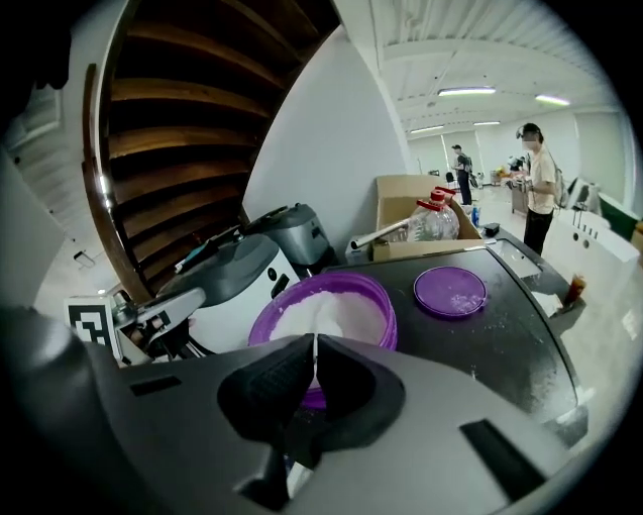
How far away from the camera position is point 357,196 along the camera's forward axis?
1260 mm

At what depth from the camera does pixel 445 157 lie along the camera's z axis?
3.655 m

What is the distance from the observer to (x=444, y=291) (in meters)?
0.279

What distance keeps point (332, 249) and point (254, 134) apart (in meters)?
1.304

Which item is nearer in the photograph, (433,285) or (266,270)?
(433,285)

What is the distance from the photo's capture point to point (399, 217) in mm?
1038

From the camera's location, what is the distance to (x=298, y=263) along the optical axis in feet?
3.420

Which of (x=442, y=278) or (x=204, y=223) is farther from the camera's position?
(x=204, y=223)

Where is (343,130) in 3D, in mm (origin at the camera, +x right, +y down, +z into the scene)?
(179, -1005, 1008)

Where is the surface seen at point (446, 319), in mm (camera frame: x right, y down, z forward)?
(243, 118, 235)

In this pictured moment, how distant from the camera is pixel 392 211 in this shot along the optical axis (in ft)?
3.403

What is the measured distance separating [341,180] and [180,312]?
4.438 ft

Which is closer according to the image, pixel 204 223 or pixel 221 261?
pixel 221 261

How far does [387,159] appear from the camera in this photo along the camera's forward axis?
1050 mm

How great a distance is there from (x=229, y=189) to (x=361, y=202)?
1.307 m

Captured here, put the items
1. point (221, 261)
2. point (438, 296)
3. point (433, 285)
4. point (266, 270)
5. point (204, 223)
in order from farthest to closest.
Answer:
point (204, 223)
point (266, 270)
point (221, 261)
point (433, 285)
point (438, 296)

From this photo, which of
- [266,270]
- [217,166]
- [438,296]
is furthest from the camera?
[217,166]

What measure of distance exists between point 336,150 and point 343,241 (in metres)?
0.830

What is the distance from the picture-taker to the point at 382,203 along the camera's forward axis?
1.023m

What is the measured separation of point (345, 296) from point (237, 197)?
1.742m

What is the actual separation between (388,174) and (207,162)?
4.792 ft

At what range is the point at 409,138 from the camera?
12.233 ft

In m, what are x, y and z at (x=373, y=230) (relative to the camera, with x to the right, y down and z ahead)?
(0.487, -0.249, 1.369)
